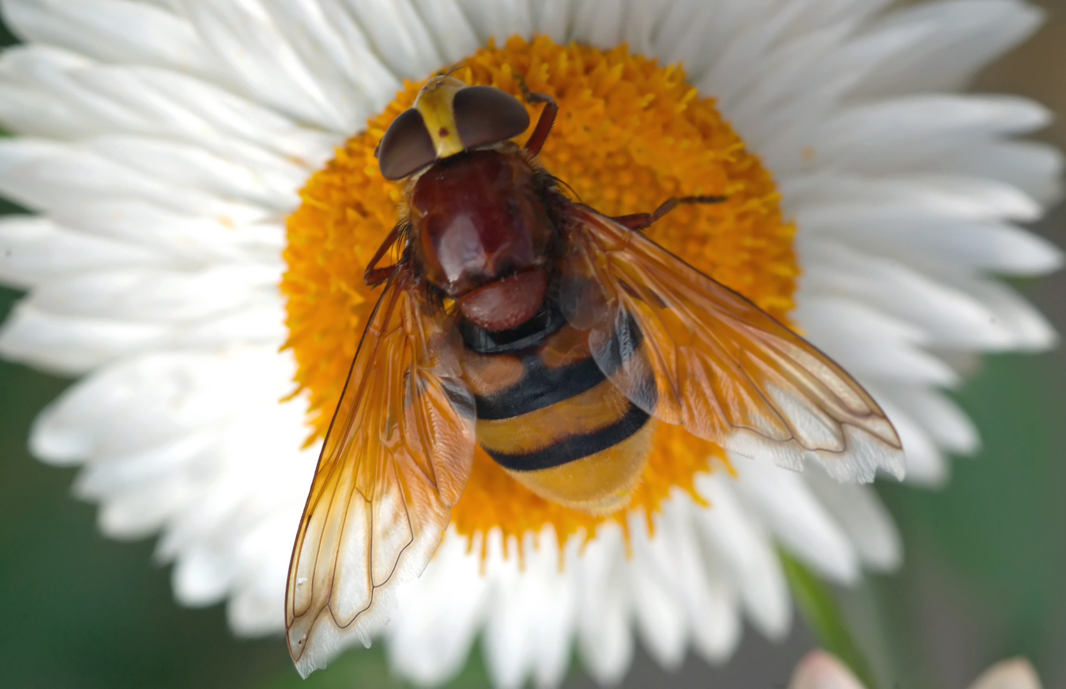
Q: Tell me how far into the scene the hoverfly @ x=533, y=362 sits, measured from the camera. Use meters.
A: roughly 0.062 m
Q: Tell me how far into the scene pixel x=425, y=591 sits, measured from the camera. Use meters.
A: roughly 0.082 m
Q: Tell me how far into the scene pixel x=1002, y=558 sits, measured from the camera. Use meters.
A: roughly 0.084 m
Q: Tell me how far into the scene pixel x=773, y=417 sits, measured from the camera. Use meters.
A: roughly 0.060 m
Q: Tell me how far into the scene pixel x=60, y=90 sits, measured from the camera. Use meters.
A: roughly 0.070 m
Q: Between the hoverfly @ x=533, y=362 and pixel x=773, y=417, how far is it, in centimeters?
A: roughly 1.0 cm
